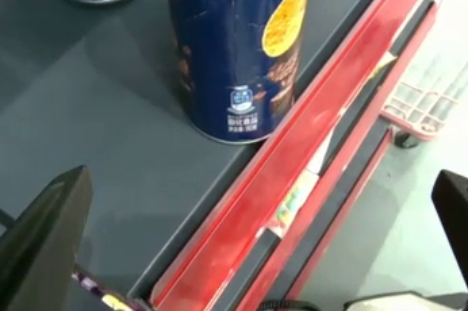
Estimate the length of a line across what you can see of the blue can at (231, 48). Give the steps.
Actual span ≈ 5.8 cm
Endpoints: (177, 48), (298, 48)
Span in pixels = 298 - 177 = 121 px
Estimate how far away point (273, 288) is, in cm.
104.5
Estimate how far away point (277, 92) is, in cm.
23.6
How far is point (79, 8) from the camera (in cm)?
31.1
